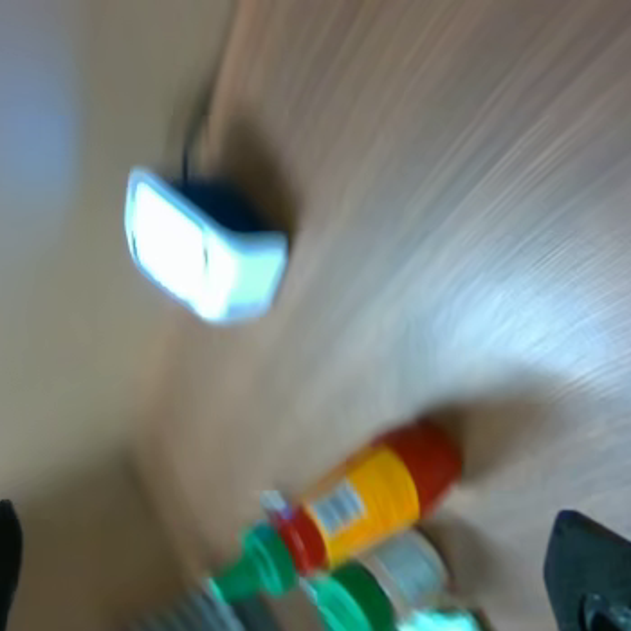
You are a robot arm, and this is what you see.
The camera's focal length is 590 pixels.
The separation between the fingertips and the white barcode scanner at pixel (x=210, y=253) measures 38 cm.
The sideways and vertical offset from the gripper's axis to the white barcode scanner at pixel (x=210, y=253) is 6 cm left and 7 cm down.
